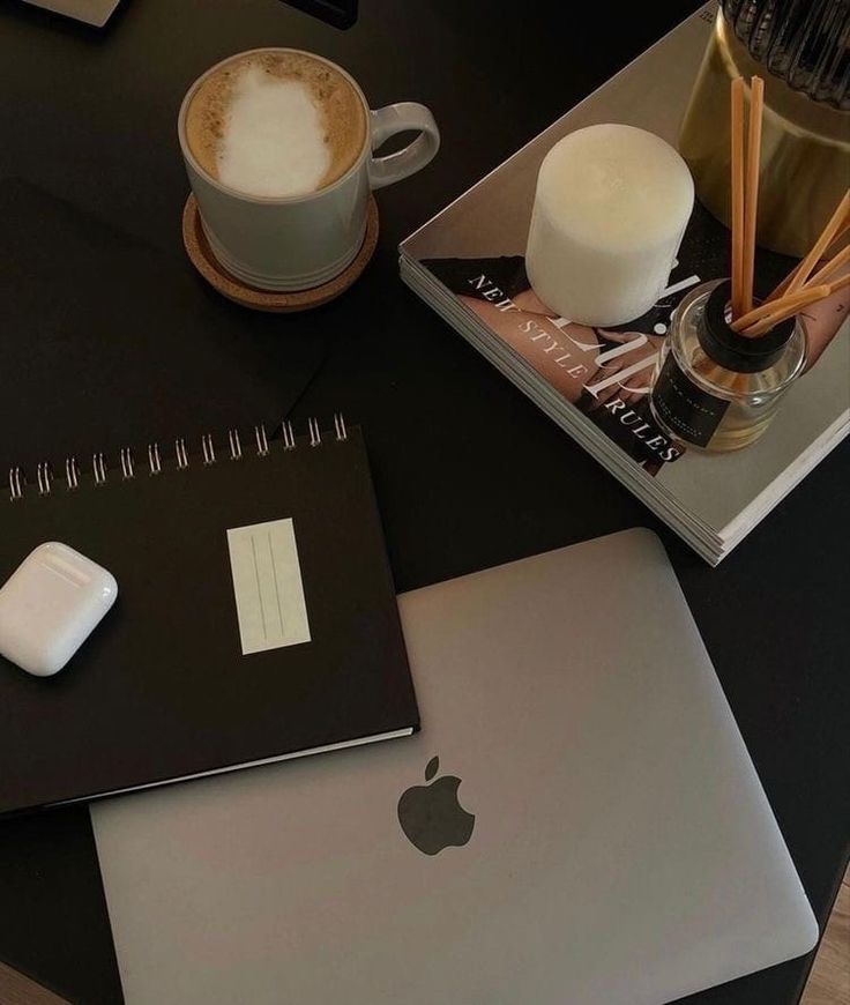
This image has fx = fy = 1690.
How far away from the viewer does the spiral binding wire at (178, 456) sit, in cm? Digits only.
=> 76.5
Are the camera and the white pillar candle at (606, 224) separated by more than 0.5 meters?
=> Yes
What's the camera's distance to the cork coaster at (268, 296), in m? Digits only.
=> 0.793
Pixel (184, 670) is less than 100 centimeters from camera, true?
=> Yes
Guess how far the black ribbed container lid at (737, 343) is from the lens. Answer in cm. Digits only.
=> 69.6
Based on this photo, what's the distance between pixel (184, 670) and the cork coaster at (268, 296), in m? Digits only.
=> 0.185
